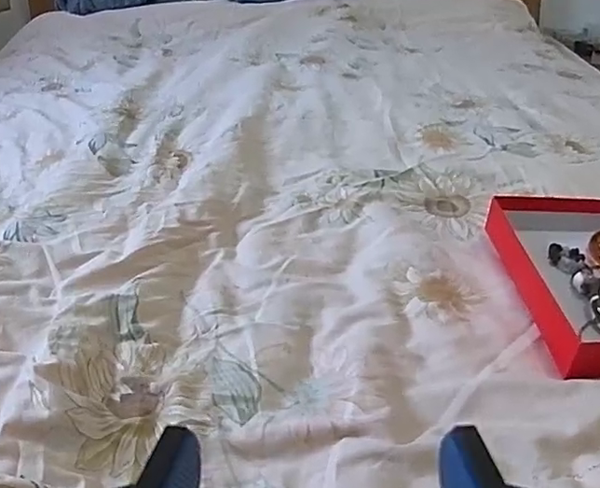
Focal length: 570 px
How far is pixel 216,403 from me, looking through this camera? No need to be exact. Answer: about 38 cm
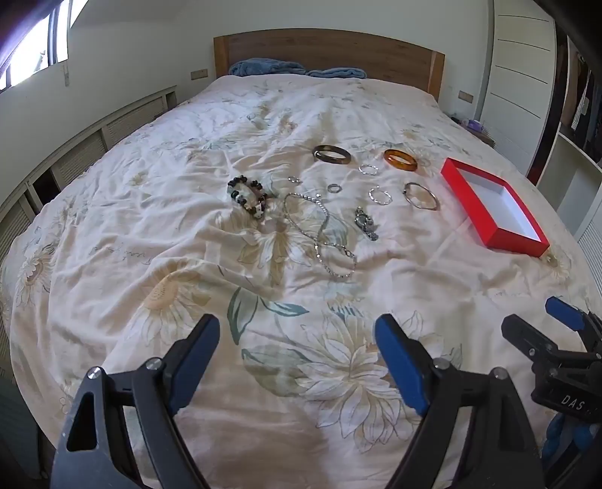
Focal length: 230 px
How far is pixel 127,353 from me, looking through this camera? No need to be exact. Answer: about 12 cm
